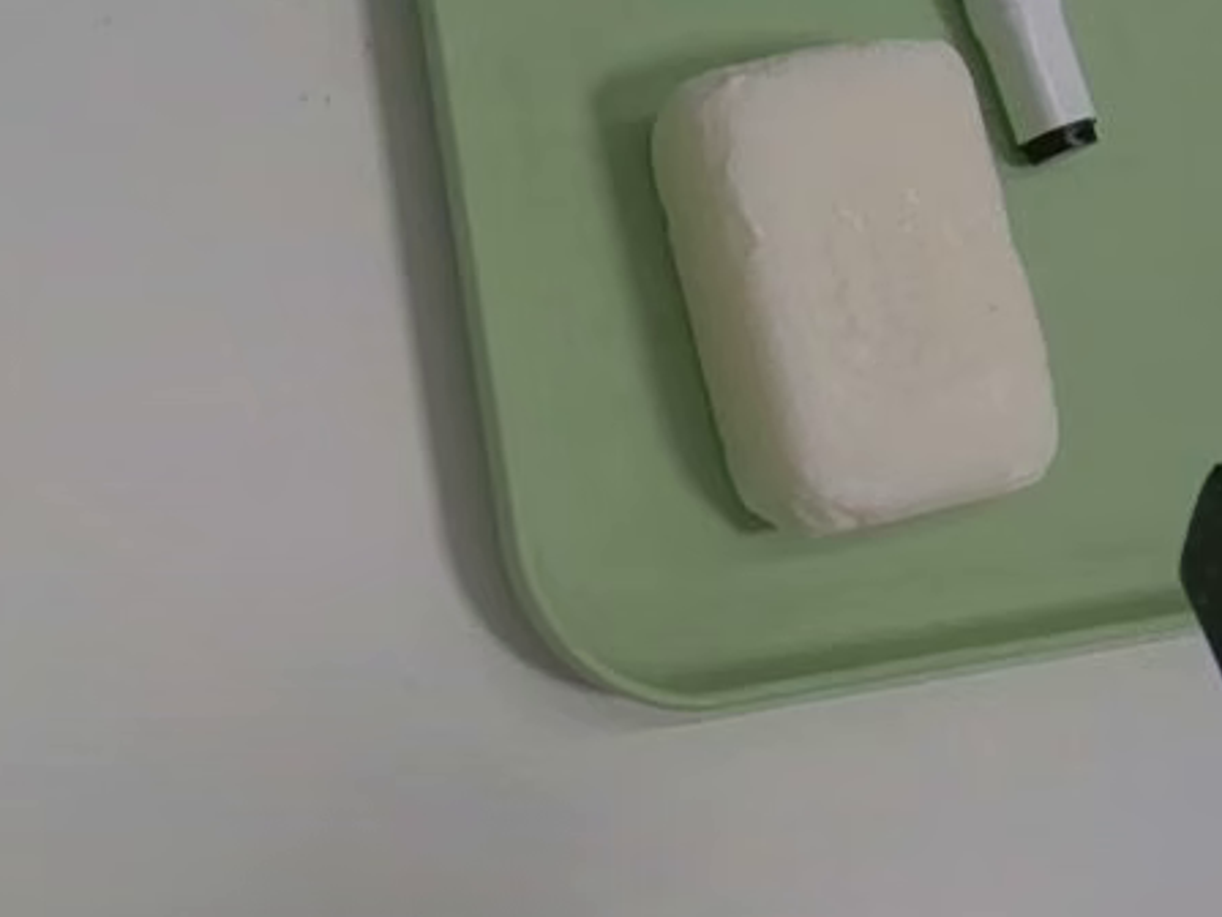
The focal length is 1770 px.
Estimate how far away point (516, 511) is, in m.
0.307
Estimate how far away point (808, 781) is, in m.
0.331
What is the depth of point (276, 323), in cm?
30.9
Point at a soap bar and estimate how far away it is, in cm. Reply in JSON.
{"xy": [874, 358], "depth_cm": 31.0}
